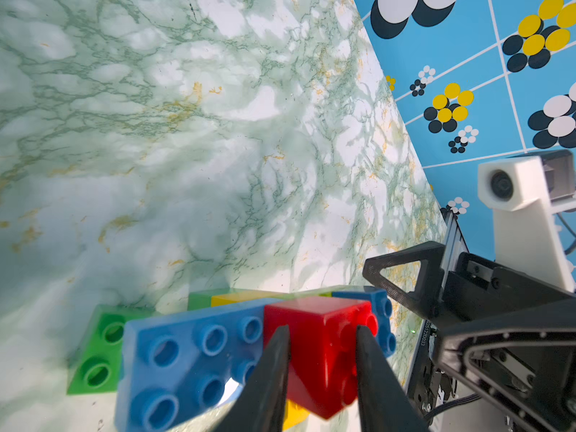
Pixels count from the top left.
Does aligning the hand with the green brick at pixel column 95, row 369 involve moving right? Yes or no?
no
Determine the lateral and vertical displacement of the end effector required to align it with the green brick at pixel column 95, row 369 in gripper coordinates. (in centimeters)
left: 10 centimetres, then down: 3 centimetres
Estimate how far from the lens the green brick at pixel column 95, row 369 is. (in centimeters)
roughly 11 centimetres
